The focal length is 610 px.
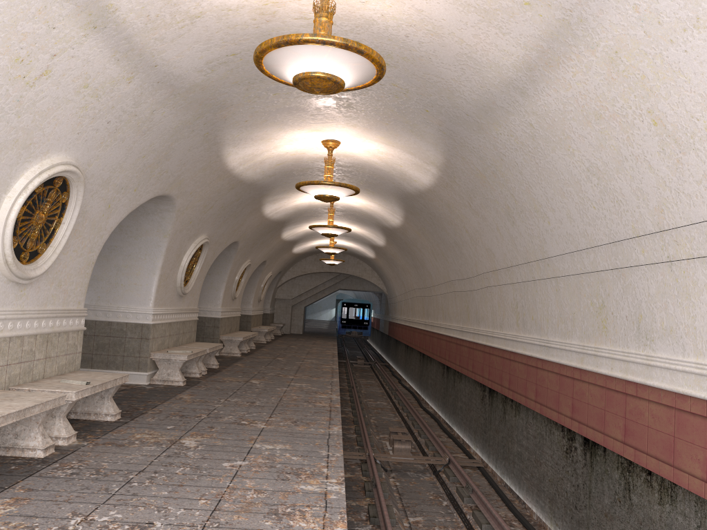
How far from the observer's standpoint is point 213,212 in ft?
36.3

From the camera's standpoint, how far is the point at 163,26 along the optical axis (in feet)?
16.5

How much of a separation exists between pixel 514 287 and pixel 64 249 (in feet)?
19.1

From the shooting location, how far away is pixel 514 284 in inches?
343

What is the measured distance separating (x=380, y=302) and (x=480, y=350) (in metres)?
24.4

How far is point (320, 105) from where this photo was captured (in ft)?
25.7

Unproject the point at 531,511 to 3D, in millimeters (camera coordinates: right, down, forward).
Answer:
(2262, 3120, 7760)

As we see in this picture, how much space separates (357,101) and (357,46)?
3.38m

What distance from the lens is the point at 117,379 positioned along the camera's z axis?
677cm

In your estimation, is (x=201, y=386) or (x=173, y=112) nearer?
(x=173, y=112)

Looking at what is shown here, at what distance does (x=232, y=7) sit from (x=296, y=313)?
26265 millimetres

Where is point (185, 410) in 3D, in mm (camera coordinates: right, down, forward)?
(-2139, 1858, 7790)

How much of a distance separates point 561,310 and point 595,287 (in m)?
1.01

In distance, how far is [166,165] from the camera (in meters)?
7.72

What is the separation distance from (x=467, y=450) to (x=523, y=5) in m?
8.40

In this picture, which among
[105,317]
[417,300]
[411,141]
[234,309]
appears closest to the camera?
[411,141]

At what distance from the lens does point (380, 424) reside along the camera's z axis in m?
13.9

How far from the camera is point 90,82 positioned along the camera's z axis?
16.8 feet

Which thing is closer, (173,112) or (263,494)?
(263,494)

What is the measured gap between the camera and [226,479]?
4915mm

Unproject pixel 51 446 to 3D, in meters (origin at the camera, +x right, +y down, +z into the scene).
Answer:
(-2.64, 1.58, 5.35)

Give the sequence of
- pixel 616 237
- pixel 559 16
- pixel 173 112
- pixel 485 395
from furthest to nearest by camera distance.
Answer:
pixel 485 395 → pixel 173 112 → pixel 616 237 → pixel 559 16

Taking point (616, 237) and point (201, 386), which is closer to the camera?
point (616, 237)
